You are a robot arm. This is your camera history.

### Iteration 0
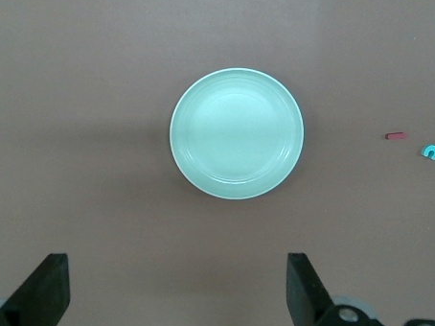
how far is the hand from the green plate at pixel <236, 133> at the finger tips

41.0 cm


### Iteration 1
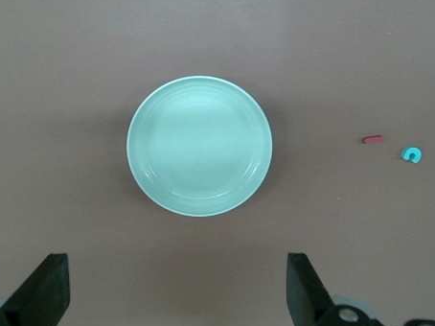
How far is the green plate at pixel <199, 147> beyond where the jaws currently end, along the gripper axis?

36.2 cm


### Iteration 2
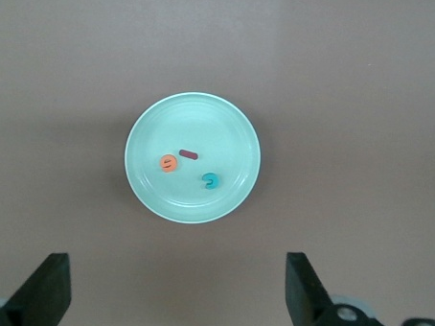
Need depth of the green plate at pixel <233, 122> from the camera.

55.1 cm

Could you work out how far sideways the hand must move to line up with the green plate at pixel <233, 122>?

5.5 cm right

